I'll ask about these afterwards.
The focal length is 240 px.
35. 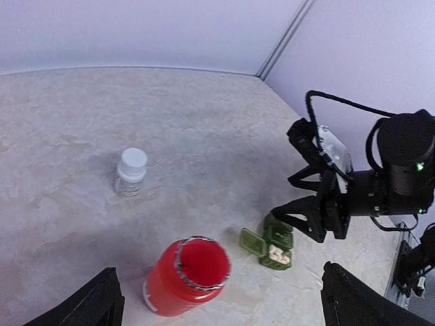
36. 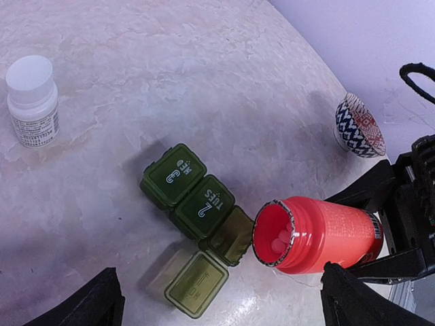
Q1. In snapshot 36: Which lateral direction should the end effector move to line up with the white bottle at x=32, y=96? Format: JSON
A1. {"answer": "left"}

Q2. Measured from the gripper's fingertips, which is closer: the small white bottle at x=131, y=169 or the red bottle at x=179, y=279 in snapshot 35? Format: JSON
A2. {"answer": "red bottle"}

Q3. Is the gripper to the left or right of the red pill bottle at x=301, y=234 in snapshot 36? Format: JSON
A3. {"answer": "left"}

